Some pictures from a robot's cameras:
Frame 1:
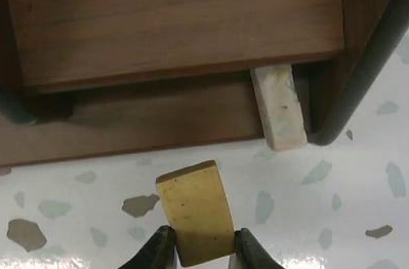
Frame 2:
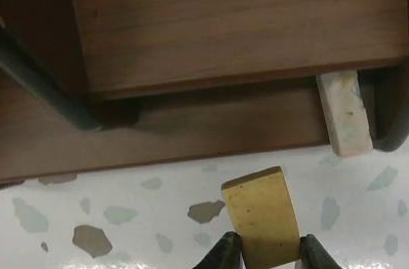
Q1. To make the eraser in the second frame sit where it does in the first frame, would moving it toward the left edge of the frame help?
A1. yes

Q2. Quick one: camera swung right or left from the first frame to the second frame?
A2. left

